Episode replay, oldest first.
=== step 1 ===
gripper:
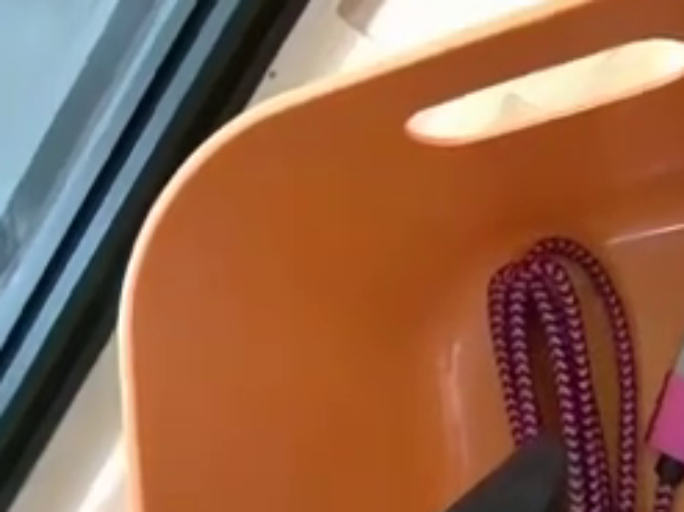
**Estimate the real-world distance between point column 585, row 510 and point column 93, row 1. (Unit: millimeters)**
Around 1614mm.

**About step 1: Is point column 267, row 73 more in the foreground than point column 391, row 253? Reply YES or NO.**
NO

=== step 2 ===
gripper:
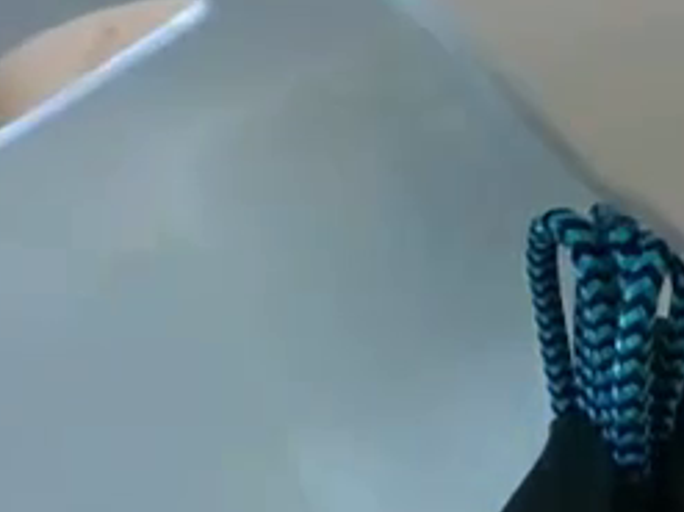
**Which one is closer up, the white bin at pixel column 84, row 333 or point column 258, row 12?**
Looks like point column 258, row 12.

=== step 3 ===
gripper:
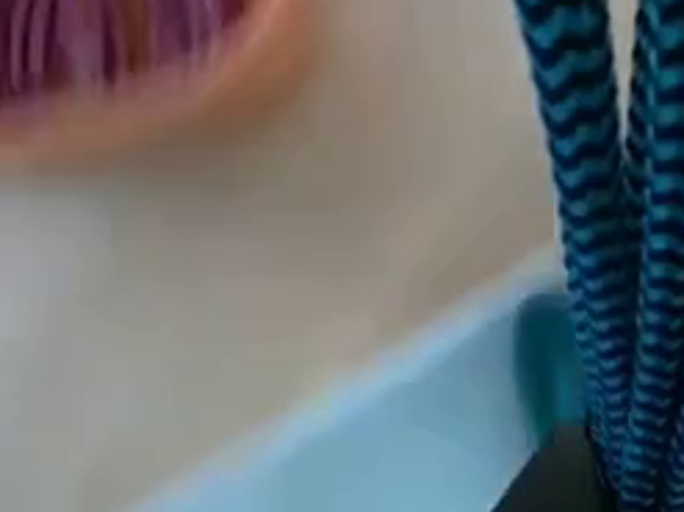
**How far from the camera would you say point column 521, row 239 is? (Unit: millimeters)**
Approximately 246mm.

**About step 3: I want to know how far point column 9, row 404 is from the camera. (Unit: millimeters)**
Depth: 274mm.

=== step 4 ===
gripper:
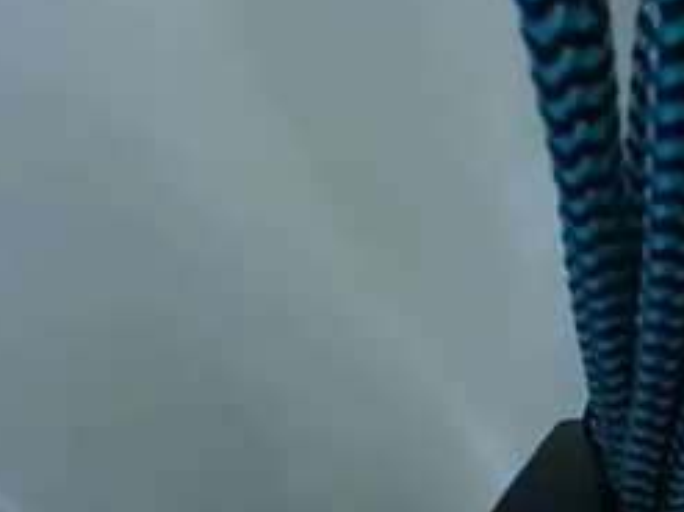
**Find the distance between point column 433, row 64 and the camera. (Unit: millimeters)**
Its depth is about 138mm.

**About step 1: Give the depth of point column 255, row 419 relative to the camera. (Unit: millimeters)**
Looks like 176mm.

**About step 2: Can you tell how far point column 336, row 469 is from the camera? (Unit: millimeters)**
193mm.

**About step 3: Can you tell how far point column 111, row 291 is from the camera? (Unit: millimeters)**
269mm, roughly.

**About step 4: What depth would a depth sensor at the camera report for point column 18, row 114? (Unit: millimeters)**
I'd say 157mm.

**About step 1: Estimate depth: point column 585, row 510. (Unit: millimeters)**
Maybe 182mm.

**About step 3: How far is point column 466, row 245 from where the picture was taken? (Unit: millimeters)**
About 249mm.

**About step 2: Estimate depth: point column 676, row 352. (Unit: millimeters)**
Approximately 96mm.

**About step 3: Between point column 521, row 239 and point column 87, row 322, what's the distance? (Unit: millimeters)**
122mm

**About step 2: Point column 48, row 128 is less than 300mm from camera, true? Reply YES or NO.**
YES

